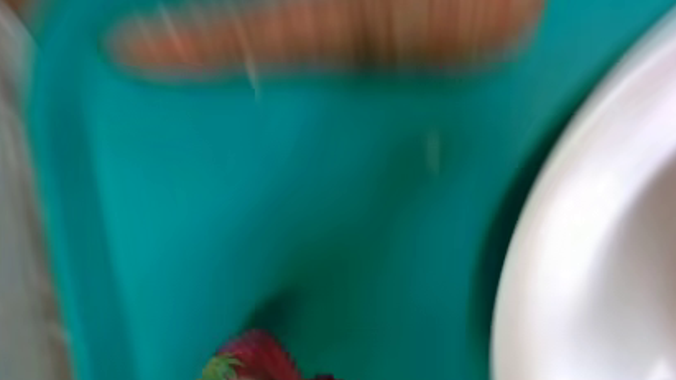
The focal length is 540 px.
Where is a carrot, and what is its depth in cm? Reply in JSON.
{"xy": [423, 13], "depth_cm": 12.2}
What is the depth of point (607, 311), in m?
0.13
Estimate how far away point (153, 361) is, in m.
0.19
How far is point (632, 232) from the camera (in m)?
0.13
